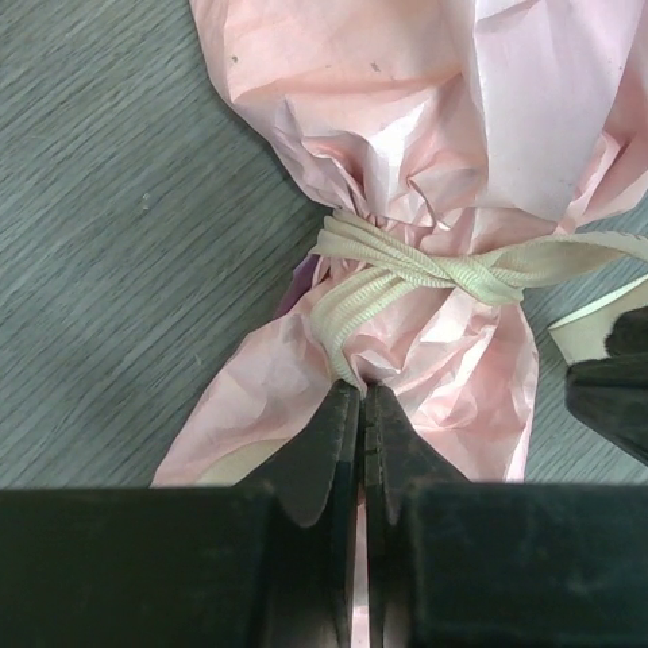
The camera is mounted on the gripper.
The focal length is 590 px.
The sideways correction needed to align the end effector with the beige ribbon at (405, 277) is 1 centimeter to the right.
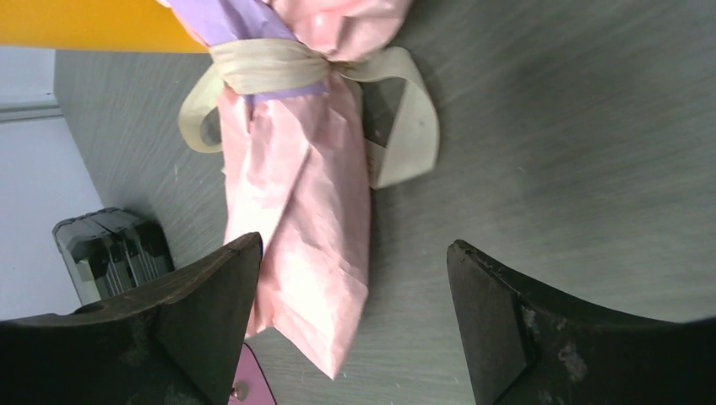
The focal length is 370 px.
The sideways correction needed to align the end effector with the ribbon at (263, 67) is 4 centimeters to the left.
